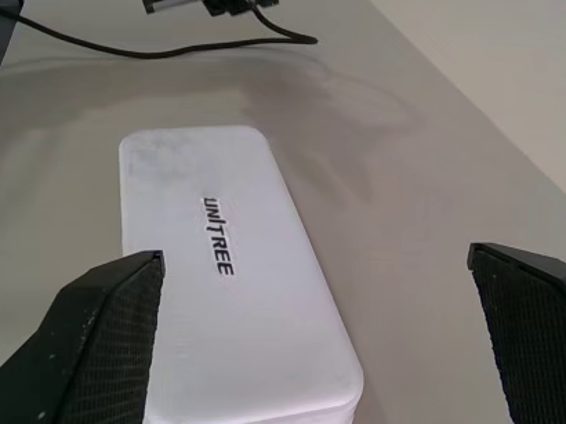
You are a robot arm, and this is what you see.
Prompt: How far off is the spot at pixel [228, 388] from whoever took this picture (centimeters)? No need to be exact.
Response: 20 centimeters

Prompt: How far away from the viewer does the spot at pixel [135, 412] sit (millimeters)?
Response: 83 millimeters

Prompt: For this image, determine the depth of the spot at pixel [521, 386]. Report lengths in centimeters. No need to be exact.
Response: 8 centimeters

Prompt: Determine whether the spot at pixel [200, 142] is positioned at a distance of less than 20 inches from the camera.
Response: yes

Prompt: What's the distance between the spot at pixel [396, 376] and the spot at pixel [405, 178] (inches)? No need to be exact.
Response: 6 inches

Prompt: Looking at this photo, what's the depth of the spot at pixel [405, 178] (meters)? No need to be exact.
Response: 0.36 meters

